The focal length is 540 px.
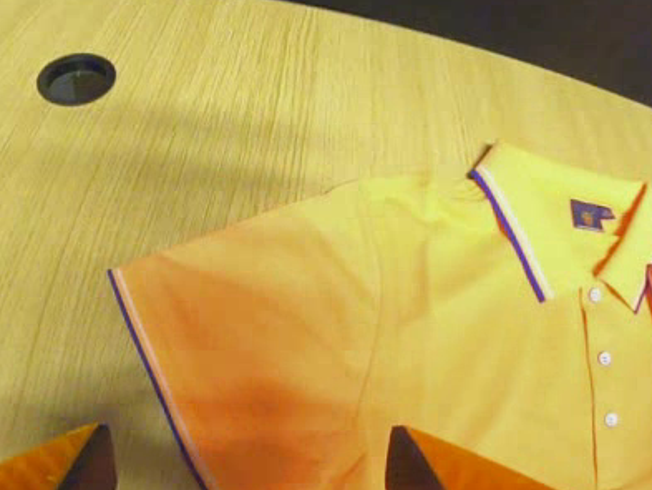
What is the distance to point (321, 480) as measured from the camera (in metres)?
0.236

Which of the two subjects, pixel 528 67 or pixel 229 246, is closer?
pixel 229 246

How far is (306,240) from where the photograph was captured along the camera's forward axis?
311 millimetres

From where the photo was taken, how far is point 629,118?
46.2 centimetres

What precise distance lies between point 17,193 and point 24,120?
71mm

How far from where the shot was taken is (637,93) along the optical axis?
46.3cm

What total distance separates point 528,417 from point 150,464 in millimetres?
207

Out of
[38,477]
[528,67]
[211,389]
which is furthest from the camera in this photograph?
[528,67]

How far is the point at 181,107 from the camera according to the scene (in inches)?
13.78

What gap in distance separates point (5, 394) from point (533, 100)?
0.472 meters

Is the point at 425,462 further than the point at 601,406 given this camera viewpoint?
No

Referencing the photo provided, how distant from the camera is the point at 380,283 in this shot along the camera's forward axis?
1.006 feet

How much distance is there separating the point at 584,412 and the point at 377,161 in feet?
0.764

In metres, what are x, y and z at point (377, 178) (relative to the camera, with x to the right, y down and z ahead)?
(0.035, -0.050, 0.352)

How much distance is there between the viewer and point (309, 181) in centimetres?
33.8

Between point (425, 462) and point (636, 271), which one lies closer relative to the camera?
point (425, 462)

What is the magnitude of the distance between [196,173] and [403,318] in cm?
16.1

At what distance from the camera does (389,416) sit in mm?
263

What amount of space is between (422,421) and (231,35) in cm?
35.6

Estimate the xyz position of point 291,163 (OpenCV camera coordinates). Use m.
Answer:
(-0.022, -0.060, 0.342)

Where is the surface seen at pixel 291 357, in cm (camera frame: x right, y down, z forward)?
(-1.7, 6.7, 26.9)

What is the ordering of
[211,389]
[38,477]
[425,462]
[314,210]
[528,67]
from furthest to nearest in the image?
[528,67] → [314,210] → [211,389] → [425,462] → [38,477]

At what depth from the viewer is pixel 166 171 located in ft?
1.038
